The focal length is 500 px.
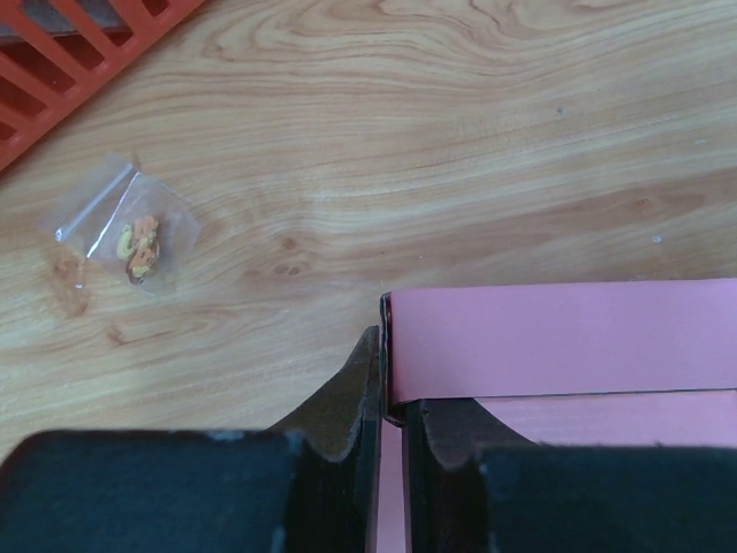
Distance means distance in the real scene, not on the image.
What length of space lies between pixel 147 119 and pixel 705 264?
0.235 m

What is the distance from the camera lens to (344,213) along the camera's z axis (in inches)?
7.96

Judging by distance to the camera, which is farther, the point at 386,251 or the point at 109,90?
the point at 109,90

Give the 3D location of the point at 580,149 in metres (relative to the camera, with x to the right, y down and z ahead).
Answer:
(0.086, -0.052, 0.197)

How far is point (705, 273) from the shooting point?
0.606 feet

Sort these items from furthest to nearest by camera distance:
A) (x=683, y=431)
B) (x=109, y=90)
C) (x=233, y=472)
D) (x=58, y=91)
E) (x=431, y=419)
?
1. (x=109, y=90)
2. (x=58, y=91)
3. (x=683, y=431)
4. (x=431, y=419)
5. (x=233, y=472)

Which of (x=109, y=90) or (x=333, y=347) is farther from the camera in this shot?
(x=109, y=90)

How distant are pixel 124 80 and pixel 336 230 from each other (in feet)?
0.378

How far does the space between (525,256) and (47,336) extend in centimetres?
19.4

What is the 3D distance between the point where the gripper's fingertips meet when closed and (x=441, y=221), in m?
0.067

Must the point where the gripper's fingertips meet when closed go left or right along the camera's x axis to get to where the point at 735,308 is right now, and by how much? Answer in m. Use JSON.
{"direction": "right", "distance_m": 0.064}

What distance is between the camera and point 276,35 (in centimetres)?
21.7

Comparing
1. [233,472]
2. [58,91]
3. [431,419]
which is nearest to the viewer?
[233,472]

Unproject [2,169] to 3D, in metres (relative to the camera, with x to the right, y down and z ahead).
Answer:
(-0.155, -0.045, 0.219)

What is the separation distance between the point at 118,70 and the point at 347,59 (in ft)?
0.305

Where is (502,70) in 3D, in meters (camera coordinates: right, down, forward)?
(0.056, -0.086, 0.205)

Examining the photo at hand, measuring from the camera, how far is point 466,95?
20.5cm

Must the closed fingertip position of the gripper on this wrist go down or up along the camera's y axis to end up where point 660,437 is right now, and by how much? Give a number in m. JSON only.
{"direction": "down", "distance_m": 0.036}

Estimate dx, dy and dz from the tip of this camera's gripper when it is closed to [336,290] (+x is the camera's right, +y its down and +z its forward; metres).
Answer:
(-0.020, -0.013, 0.049)

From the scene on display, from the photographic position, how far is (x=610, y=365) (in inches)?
3.60

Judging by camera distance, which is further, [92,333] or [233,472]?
[92,333]

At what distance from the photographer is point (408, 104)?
0.207 m

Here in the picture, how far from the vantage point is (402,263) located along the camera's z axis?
197 mm

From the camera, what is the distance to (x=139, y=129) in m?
0.216

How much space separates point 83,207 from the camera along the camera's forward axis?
8.38 inches

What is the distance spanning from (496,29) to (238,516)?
22.3cm

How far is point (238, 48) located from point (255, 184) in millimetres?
62
